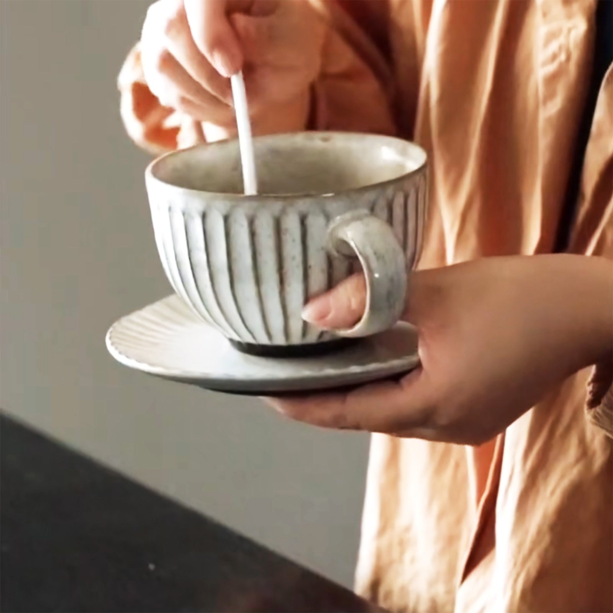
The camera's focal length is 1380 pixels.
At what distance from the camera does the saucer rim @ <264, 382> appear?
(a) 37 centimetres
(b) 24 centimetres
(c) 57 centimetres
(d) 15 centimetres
(c)
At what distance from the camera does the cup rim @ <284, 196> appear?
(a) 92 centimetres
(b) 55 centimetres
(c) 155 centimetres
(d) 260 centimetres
(b)
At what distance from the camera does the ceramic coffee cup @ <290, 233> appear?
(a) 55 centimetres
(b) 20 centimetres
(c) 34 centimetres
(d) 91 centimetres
(a)
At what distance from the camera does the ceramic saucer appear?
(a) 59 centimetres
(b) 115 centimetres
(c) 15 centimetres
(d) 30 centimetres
(a)
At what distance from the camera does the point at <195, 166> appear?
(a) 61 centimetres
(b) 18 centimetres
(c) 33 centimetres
(a)
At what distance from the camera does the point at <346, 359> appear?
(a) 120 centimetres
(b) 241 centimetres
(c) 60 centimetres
(c)
